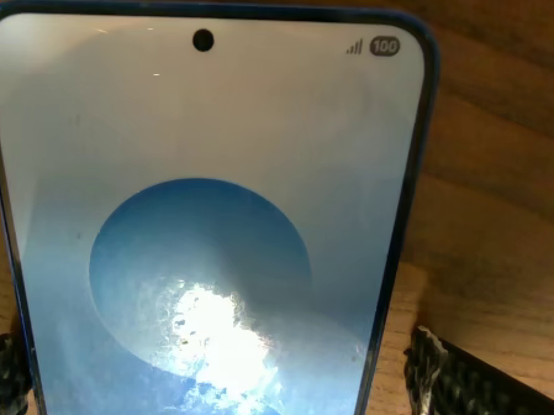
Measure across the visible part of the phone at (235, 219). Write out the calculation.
Real span ≈ 7.8 cm
Endpoints: (4, 219), (406, 219)
Span in the image = 406 - 4 = 402 px
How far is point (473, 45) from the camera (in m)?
0.07
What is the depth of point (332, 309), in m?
0.08
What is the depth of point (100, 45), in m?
0.07
